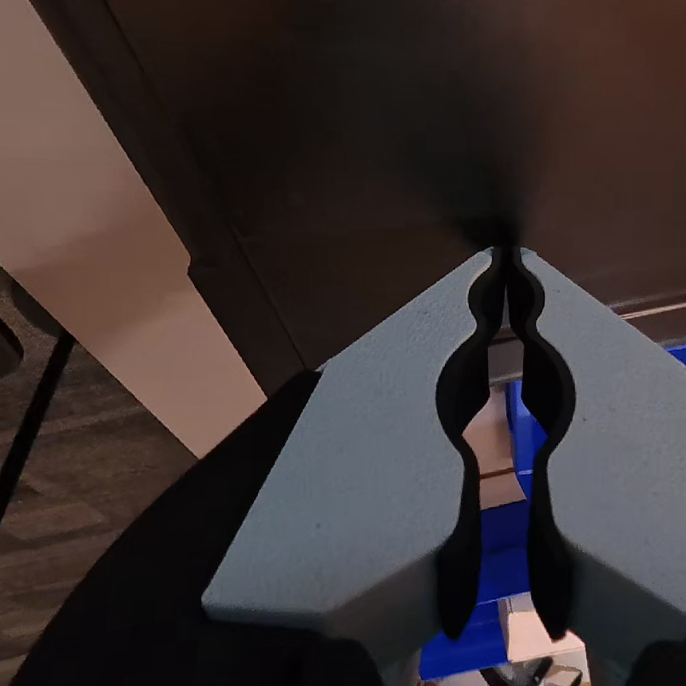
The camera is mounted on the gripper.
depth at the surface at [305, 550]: 0.07 m.
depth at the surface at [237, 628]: 0.07 m.
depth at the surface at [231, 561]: 0.07 m.
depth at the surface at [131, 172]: 0.39 m.
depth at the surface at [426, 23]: 0.11 m.
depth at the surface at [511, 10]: 0.11 m.
